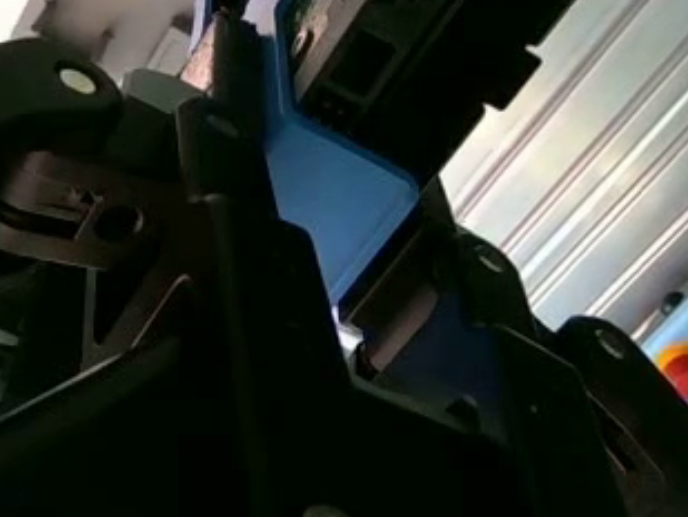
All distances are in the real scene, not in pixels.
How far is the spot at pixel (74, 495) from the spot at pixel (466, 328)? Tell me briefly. roughly 6.0 centimeters
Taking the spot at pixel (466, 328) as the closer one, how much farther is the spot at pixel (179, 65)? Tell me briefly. By about 34.8 centimeters.
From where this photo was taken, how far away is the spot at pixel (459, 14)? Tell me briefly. It's about 12.4 centimeters away.
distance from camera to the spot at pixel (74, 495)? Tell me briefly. About 6.7 centimeters.
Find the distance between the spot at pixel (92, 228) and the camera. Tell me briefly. 10.5 centimeters, roughly.
